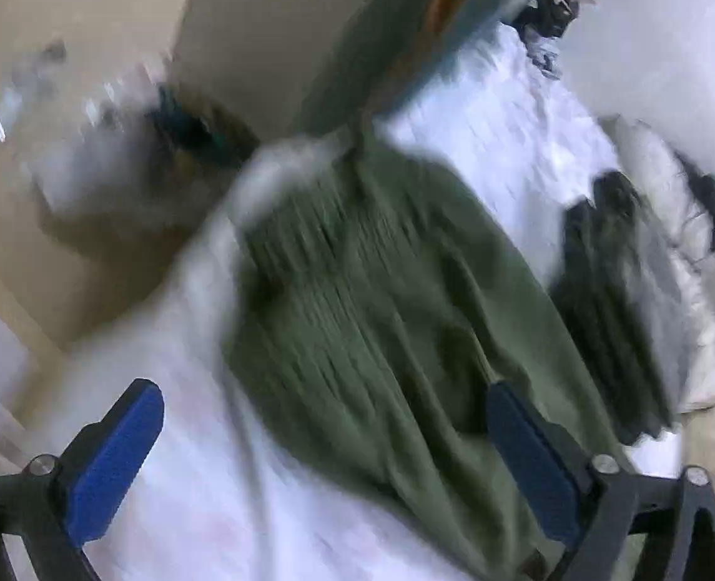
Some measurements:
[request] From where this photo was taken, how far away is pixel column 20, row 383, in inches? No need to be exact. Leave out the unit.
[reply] 13
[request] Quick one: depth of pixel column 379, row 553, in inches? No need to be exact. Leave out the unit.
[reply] 8
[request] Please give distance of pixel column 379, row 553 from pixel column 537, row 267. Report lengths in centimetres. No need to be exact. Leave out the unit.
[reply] 30
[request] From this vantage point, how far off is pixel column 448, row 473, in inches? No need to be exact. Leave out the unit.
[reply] 8
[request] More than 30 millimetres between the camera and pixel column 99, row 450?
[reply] Yep.
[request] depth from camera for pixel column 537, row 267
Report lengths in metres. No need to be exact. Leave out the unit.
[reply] 0.36
